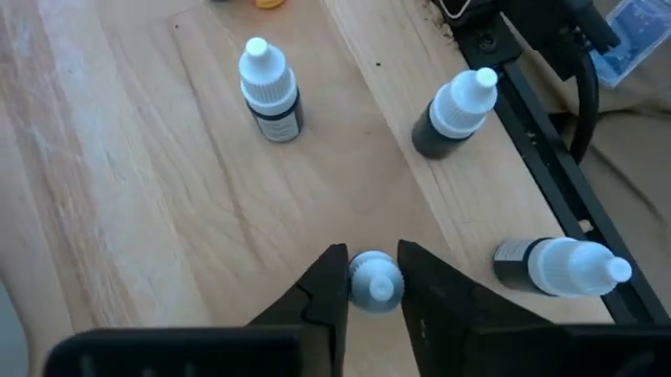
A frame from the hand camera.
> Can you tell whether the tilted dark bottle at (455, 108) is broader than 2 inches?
no
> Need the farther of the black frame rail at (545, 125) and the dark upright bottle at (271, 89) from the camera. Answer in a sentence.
The black frame rail is farther.
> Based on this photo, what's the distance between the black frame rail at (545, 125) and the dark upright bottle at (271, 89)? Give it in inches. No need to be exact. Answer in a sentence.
I'd say 4 inches.
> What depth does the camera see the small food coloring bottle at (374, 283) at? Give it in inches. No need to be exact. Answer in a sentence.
That's 3 inches.
